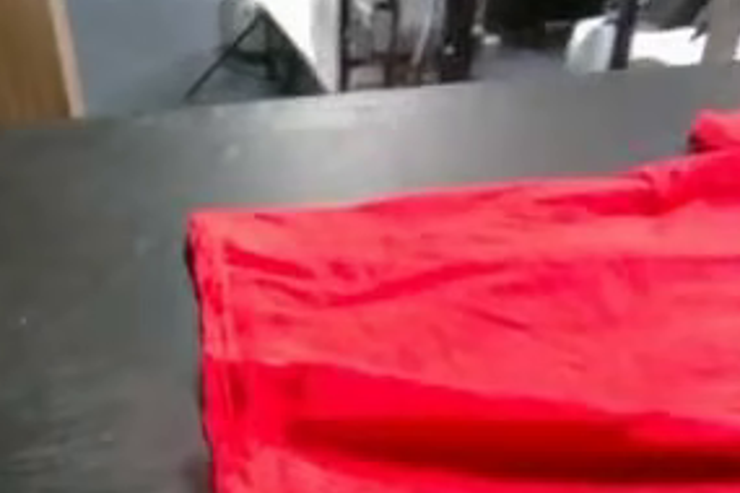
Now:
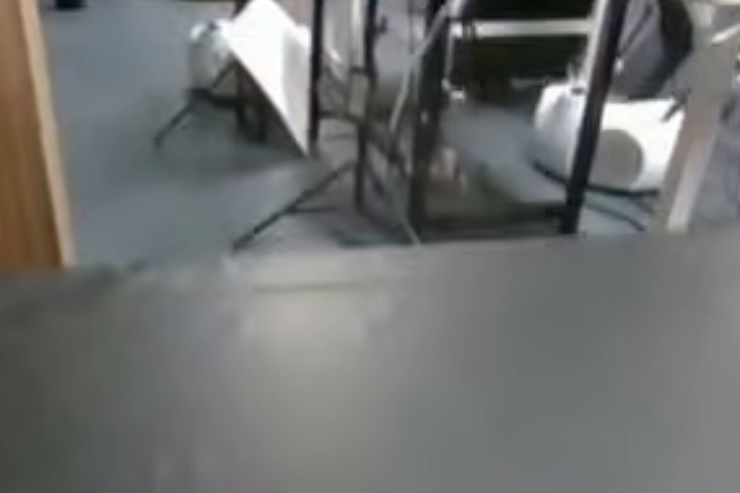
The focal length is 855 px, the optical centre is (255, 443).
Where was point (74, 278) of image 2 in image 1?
[79, 124]
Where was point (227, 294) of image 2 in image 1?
[225, 130]
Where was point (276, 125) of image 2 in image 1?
[305, 75]
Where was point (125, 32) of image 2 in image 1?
out of view
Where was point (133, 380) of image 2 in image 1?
[126, 191]
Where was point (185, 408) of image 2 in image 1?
[171, 207]
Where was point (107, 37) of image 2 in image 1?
[138, 1]
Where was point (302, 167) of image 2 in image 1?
hidden
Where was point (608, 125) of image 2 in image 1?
[641, 54]
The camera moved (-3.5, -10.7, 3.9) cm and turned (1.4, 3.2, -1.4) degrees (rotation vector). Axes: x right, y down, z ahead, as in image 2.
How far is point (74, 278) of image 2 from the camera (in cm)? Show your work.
Same point in image 1: (79, 124)
Lens distortion: small
Without the rotation = (79, 124) rotated by (-1.4, -3.2, 1.4) degrees = (38, 139)
Parallax in y = 139 - 278 = -139 px
Pixels from centre = 139 - 443 = -304 px
Depth = (focal length × move down - pixels from centre × move ahead) / parallax = (855 × (-10.7) - (-304) × 3.9) / (-139) = (-9148.5 - (-1185.6)) / (-139) = -7962.9 / (-139) = 57.3 cm
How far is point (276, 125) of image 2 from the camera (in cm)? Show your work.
Same point in image 1: (305, 75)
Lens distortion: small
Without the rotation = (305, 75) rotated by (-1.4, -3.2, 1.4) degrees = (266, 101)
Parallax in y = 101 - 125 = -24 px
Pixels from centre = 101 - 443 = -342 px
Depth = (focal length × move down - pixels from centre × move ahead) / parallax = (855 × (-10.7) - (-342) × 3.9) / (-24) = (-9148.5 - (-1333.8)) / (-24) = -7814.7 / (-24) = 325.6 cm
